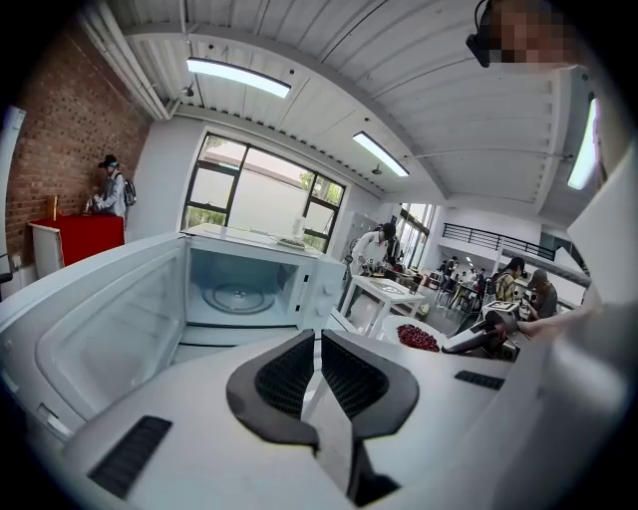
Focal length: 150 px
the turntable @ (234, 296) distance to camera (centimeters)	48.2
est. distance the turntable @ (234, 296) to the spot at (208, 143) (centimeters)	374.9
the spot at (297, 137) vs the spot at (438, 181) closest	spot at (438, 181)
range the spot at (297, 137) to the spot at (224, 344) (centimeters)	367.9
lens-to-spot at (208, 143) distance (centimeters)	232.5
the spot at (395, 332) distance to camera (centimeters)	24.7
